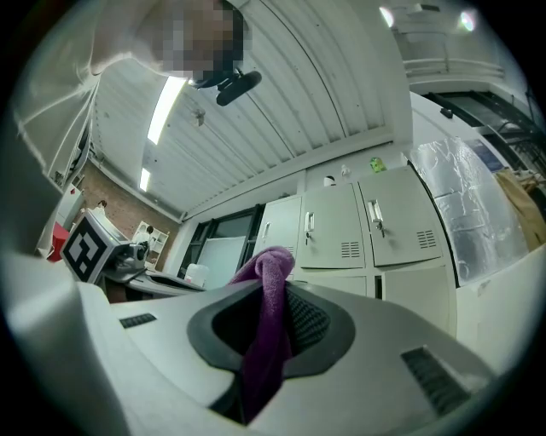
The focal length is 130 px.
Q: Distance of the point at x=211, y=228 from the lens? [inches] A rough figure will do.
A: About 124 inches.
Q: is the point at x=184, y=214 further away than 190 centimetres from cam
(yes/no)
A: Yes
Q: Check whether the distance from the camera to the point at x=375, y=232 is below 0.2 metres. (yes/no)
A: No
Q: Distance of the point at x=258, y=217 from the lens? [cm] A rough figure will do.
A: 219 centimetres or so.
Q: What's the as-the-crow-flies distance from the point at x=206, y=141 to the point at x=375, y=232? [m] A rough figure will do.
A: ~2.20 metres
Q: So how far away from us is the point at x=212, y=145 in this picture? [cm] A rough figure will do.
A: The depth is 170 centimetres.
